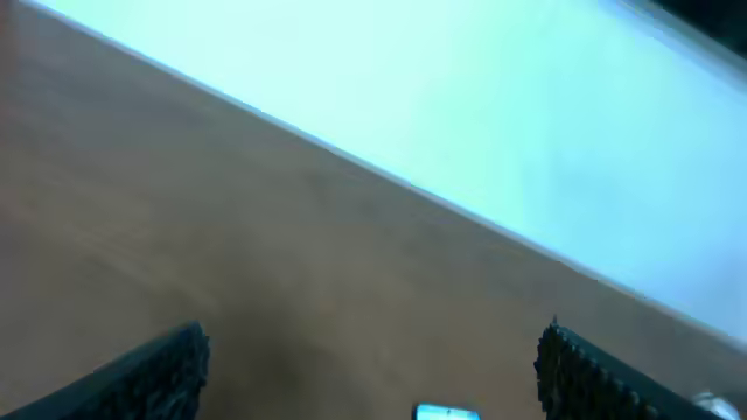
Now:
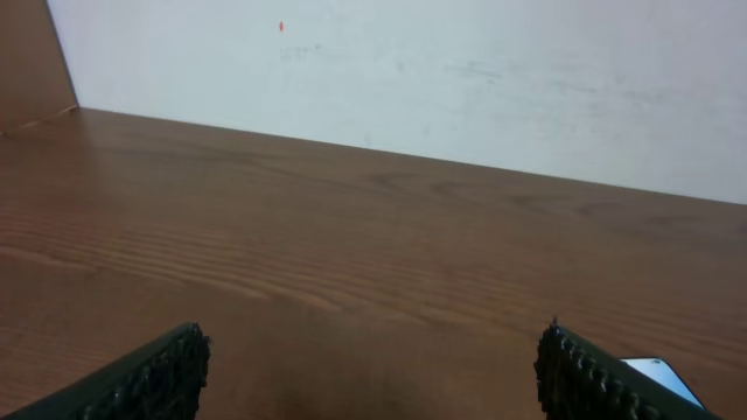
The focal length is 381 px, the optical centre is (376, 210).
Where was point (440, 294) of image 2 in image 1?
[323, 319]
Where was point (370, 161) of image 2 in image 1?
[310, 155]
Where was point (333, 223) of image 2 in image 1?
[250, 220]
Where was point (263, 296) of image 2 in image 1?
[158, 287]
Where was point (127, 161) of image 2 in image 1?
[52, 87]
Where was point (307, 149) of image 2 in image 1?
[252, 125]
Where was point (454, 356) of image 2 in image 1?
[313, 382]
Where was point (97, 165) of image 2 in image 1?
[13, 82]
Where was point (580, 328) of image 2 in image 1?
[428, 375]
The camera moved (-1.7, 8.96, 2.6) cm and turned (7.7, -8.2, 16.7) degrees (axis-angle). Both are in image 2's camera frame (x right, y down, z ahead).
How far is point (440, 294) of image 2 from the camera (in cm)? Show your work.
Same point in image 1: (323, 319)
Lens distortion: small
With the camera's turn undone = (323, 319) rotated by (-7.7, 8.2, -16.7) degrees = (419, 379)
Parallax in y = 379 - 294 = 85 px
Pixels from centre = 379 - 210 = 169 px
Depth = (focal length × move down - pixels from centre × move ahead) / parallax = (381 × 8.96 - 169 × 2.6) / 85 = (3413.76 - 439.4) / 85 = 2974.36 / 85 = 35.0 cm
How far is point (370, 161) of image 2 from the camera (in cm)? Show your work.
Same point in image 1: (310, 155)
Lens distortion: small
With the camera's turn undone = (310, 155) rotated by (-7.7, 8.2, -16.7) degrees = (359, 219)
Parallax in y = 219 - 161 = 58 px
Pixels from centre = 219 - 210 = 9 px
Depth = (focal length × move down - pixels from centre × move ahead) / parallax = (381 × 8.96 - 9 × 2.6) / 58 = (3413.76 - 23.4) / 58 = 3390.36 / 58 = 58.5 cm
